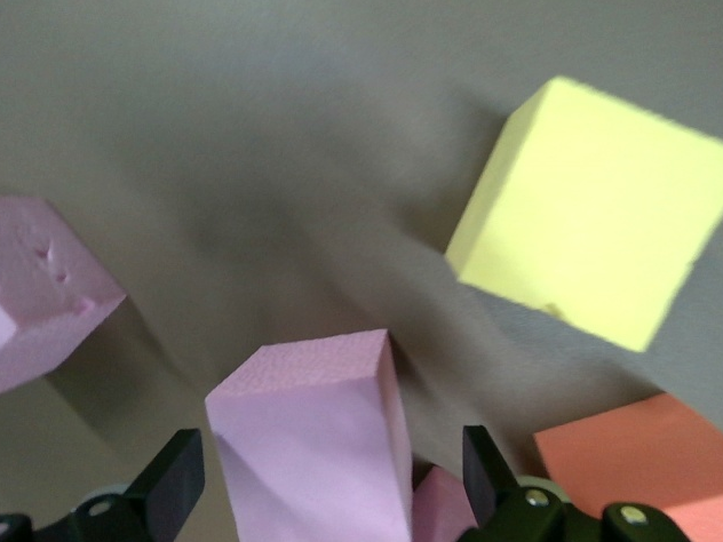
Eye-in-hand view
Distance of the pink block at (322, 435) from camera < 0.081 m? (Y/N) N.
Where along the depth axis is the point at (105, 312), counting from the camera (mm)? 205
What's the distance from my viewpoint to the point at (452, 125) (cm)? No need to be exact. 18
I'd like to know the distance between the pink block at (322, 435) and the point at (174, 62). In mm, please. 166
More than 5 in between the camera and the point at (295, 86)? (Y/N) Y.
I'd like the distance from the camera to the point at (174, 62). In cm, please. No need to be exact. 19
